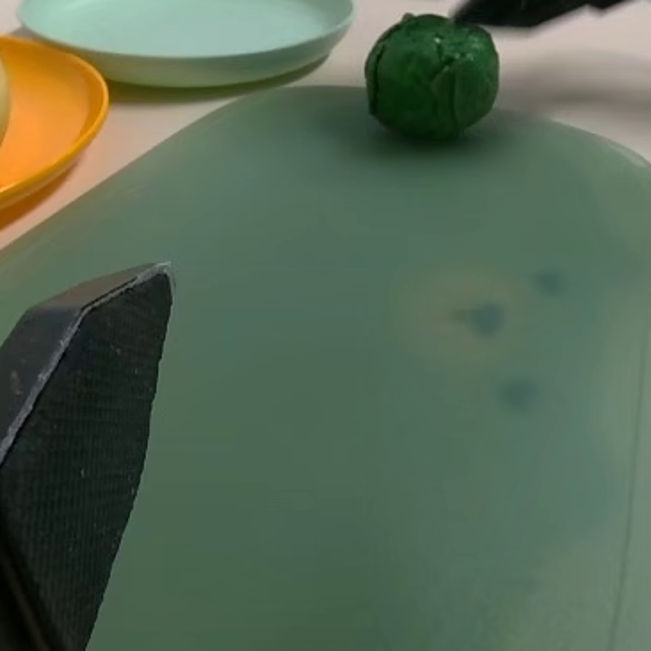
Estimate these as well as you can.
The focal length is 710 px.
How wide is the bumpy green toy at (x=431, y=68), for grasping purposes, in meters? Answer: 0.053
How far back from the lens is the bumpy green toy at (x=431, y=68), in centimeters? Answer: 27.7
